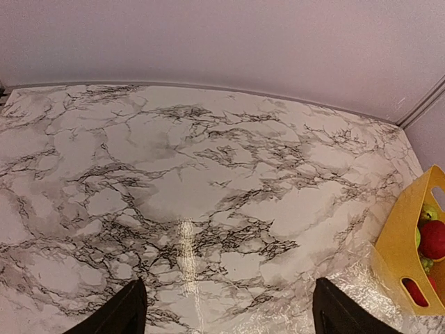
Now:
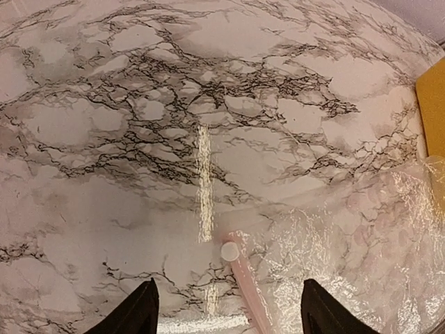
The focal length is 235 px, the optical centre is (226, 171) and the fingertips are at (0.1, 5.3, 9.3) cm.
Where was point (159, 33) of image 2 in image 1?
[124, 198]
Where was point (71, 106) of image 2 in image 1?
[62, 261]
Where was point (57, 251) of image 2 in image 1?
out of view
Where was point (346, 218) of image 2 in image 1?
out of view
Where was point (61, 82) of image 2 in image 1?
[52, 238]
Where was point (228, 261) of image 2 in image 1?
out of view
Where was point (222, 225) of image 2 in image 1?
out of view
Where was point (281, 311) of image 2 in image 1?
out of view
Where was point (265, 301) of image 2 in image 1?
out of view
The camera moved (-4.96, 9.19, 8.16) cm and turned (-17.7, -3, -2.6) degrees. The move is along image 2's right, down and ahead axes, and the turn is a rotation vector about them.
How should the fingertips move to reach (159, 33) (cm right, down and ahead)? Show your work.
In image 1: (124, 198)
Lens distortion: too large to triangulate
Depth ≈ 22.9 cm
Right of the camera ≈ -7.7 cm
Down from the camera ≈ -15.7 cm
Offset = (right, down, depth) - fingertips = (-7.7, -15.7, 22.9) - (0.1, 5.3, 9.3) = (-7.8, -21.0, 13.6) cm
Between the fingers? no
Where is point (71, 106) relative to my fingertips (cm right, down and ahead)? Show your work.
In image 1: (62, 261)
Lens distortion: too large to triangulate
Depth ≈ 19.2 cm
Right of the camera ≈ -15.4 cm
Down from the camera ≈ -6.4 cm
Offset = (right, down, depth) - fingertips = (-15.4, -6.4, 19.2) - (0.1, 5.3, 9.3) = (-15.5, -11.7, 9.9) cm
Between the fingers? no
